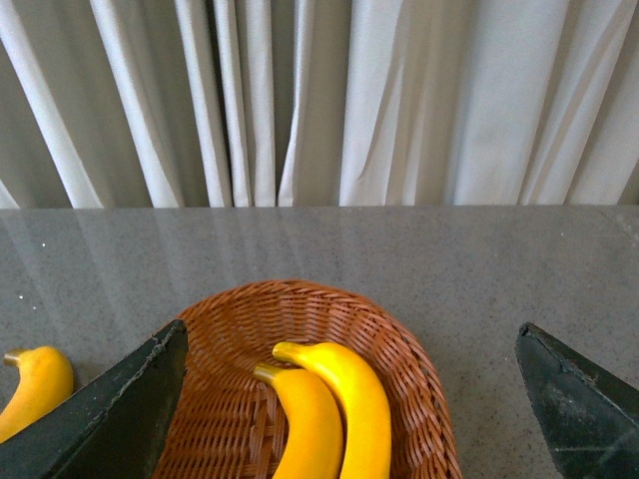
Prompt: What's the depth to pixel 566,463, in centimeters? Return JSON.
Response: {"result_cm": 8.3}

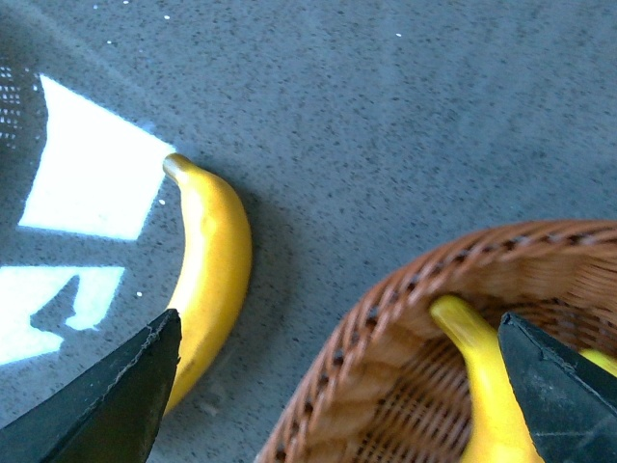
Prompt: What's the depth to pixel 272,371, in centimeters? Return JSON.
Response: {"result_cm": 24.9}

